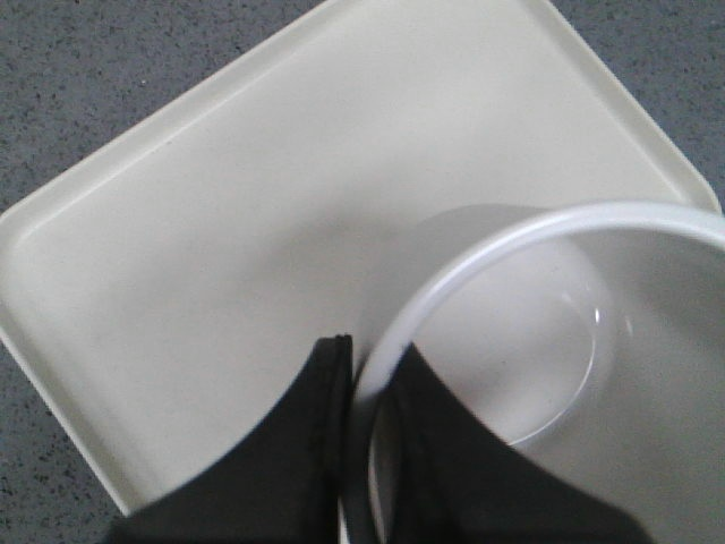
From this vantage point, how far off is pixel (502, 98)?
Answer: Pixel (502, 98) sits about 29.5cm away.
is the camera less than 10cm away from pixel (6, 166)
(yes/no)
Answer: No
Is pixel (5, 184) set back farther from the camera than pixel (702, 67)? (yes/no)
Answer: No
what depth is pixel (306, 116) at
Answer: Pixel (306, 116) sits about 28.2cm away.
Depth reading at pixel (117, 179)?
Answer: Around 26.6cm.
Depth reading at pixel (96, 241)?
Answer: 26.0cm from the camera.
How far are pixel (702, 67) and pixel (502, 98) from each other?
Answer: About 12.1cm apart.
